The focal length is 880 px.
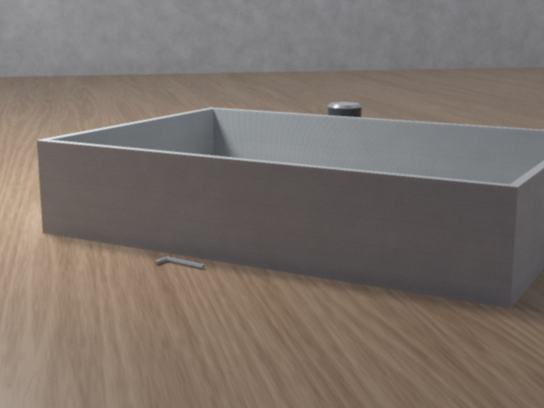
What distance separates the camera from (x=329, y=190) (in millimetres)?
916

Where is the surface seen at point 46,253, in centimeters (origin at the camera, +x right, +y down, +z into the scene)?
(-26.5, 5.8, 103.7)

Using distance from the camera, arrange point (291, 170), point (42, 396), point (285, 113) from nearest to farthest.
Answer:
point (42, 396) → point (291, 170) → point (285, 113)

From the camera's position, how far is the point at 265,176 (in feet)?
3.118

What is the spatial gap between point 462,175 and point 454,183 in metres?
0.411

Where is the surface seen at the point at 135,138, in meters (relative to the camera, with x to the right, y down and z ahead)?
(-0.195, -0.094, 1.260)

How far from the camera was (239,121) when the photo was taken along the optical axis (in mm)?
1410

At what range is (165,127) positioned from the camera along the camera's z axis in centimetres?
132.1

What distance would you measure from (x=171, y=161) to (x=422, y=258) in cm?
31.3

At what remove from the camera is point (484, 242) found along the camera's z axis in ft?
2.773

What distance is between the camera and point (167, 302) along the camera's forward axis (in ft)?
2.846

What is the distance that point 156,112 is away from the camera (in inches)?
92.91

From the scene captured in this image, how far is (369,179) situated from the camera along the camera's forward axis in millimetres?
891

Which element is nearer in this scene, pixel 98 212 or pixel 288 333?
pixel 288 333

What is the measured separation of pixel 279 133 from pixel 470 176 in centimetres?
31.2

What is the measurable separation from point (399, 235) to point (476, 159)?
392 mm

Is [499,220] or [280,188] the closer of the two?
[499,220]
